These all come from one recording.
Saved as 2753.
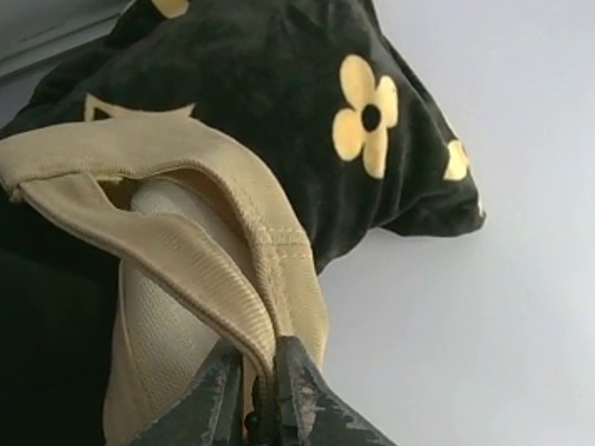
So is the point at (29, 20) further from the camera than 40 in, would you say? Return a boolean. False
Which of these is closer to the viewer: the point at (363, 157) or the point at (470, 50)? The point at (363, 157).
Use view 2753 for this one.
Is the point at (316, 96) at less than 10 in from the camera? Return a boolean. False
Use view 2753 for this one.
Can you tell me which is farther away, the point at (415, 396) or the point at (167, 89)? The point at (415, 396).
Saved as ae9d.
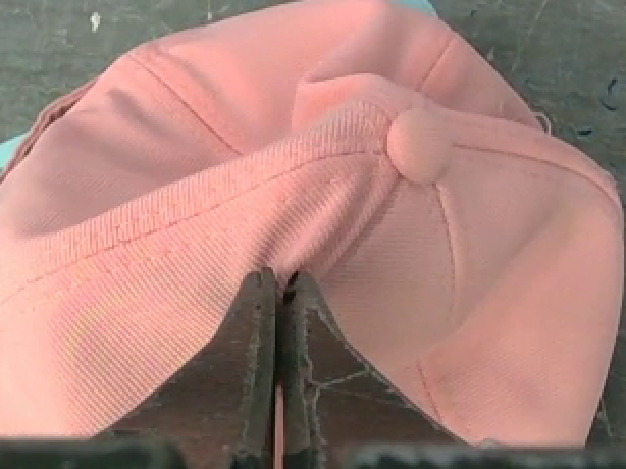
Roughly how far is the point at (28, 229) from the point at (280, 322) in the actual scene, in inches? Approx. 2.8 in.
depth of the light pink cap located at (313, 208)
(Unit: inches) Approx. 5.8 in.
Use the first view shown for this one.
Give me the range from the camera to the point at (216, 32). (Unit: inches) Approx. 23.9 in.
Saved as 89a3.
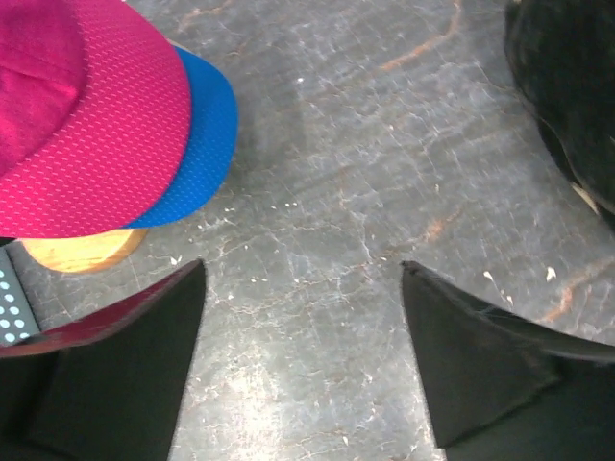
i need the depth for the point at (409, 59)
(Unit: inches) Approx. 14.3 in.
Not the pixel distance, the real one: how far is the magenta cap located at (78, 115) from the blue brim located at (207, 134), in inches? Approx. 3.2 in.
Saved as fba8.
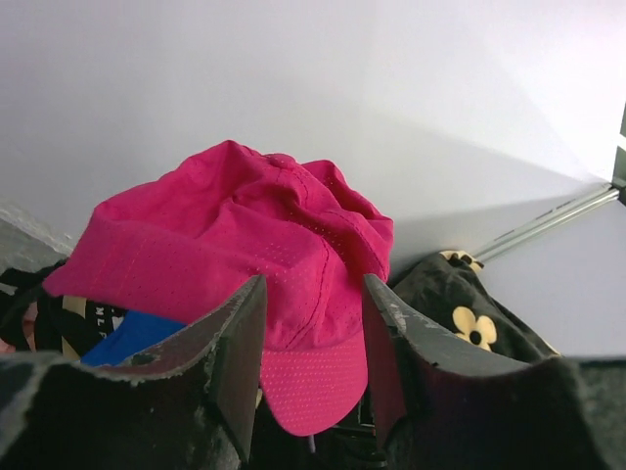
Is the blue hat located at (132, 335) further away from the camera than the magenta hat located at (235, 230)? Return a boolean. True
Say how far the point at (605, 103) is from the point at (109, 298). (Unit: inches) Approx. 32.5 in.
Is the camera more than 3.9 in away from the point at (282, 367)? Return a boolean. True
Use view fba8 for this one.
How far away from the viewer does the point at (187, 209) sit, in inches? Approx. 8.2 in.
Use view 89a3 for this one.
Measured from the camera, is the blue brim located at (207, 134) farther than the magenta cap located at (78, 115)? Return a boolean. True
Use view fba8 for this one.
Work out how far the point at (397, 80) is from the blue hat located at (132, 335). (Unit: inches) Approx. 18.0 in.
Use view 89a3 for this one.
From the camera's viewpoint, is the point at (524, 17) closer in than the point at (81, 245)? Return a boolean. True
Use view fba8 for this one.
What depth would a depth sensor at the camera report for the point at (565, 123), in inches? Approx. 26.7 in.
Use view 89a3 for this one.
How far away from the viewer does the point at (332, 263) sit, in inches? Approx. 13.2 in.
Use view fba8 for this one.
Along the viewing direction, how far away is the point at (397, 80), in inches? Approx. 20.9 in.
